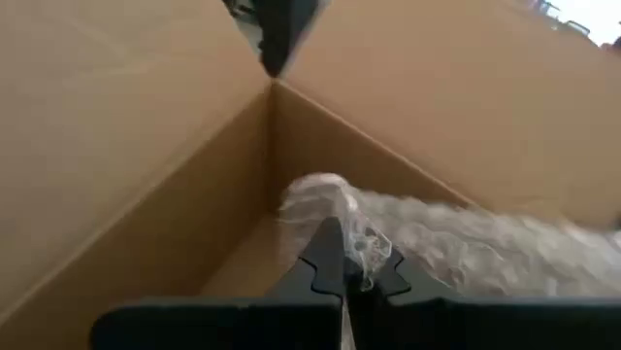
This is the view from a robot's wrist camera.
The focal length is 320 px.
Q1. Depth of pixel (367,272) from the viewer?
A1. 7.1 centimeters

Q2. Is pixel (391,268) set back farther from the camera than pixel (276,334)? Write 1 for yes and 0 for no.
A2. 1

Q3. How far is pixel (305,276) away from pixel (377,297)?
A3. 1.6 centimeters

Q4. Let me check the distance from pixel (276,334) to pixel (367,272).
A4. 3.9 centimeters

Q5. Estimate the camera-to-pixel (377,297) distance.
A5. 6.5 centimeters

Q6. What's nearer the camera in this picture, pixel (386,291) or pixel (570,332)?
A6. Pixel (570,332)

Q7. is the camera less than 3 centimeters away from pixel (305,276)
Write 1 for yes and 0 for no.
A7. 0

